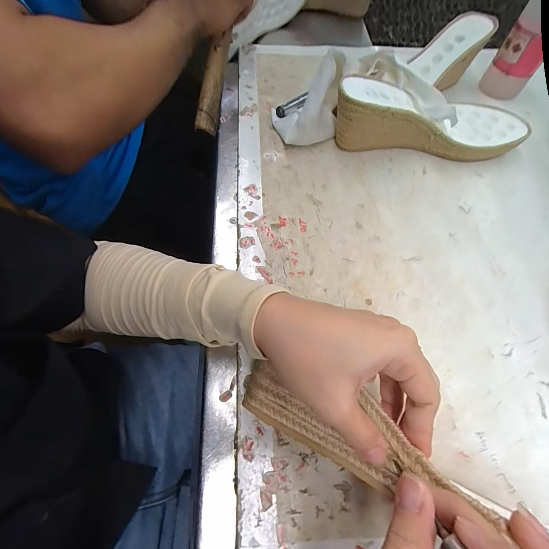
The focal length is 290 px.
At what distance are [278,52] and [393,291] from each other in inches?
17.07

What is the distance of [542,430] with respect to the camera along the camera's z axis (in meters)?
0.234

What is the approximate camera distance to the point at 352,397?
0.157 metres

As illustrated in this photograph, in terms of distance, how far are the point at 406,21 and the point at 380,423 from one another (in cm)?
75.9

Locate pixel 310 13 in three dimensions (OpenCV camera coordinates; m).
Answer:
(0.067, -0.483, 0.537)

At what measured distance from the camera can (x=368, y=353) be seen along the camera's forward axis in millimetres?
152

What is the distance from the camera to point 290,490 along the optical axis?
0.698 feet

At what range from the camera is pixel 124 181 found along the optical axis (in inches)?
21.22

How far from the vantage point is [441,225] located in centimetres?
31.9

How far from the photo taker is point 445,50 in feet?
1.279

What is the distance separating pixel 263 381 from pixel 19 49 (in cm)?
29.2

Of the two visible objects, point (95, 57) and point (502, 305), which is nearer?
point (95, 57)

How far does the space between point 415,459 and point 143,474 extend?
28.6 cm

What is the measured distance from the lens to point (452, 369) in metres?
0.253

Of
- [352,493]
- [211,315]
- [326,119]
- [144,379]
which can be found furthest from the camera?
[144,379]

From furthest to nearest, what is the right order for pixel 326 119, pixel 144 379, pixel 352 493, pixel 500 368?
pixel 144 379, pixel 326 119, pixel 500 368, pixel 352 493

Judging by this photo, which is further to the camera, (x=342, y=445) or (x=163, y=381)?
(x=163, y=381)

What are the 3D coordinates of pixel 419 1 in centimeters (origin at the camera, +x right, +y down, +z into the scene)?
(31.6, -59.7, 63.3)

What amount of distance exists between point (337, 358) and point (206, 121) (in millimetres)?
356

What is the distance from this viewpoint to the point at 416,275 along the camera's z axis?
292 mm

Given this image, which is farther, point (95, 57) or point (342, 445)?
point (95, 57)

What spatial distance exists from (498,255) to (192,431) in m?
0.419

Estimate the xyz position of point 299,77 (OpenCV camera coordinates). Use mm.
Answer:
(37, -292, 430)
